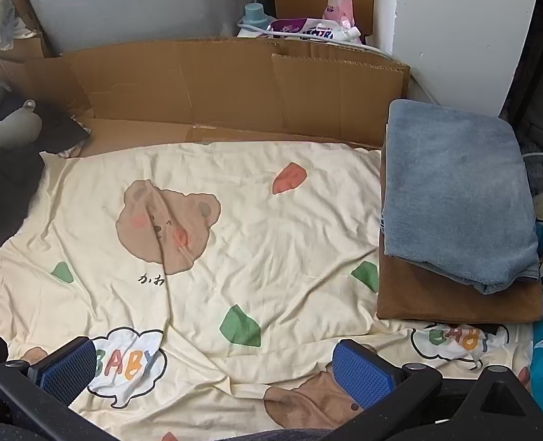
Depth reading at the surface at x=431, y=101? Use cm. Number only.
64.7
Depth reading at the surface at x=538, y=364? Use cm. Number only.
38.9
Depth reading at the surface at x=5, y=53? Use cm. Number only.
70.4
Depth reading at the surface at x=252, y=420? Use cm. Number only.
48.2
Depth reading at the surface at x=374, y=264? Use cm. Number only.
59.9
